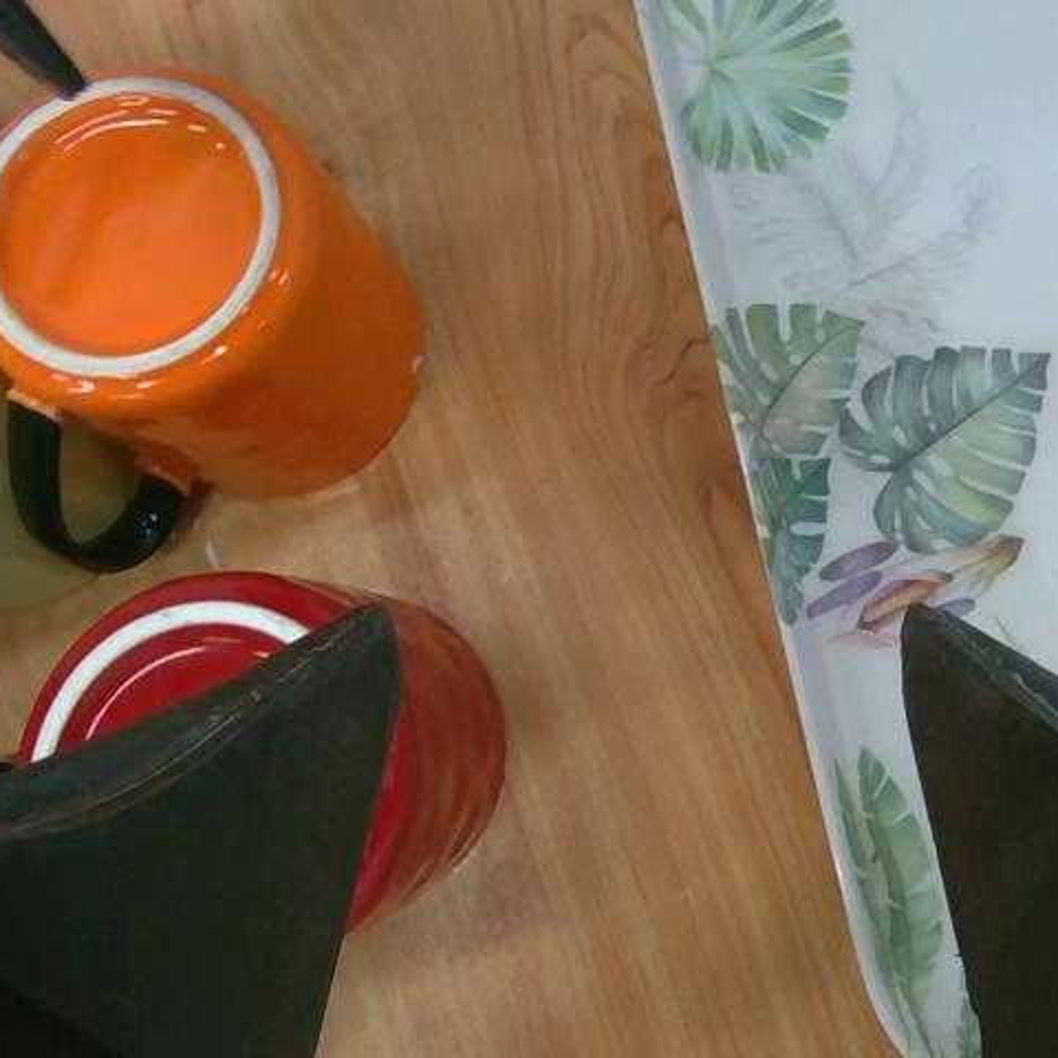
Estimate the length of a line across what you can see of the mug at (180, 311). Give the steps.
Physical span: about 10.5 cm
Opposite edges: (90, 87), (255, 495)
Span in pixels = sqrt((255 - 90)^2 + (495 - 87)^2) = 440 px
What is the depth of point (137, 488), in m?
0.253
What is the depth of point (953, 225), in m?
0.281
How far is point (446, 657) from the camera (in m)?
0.240
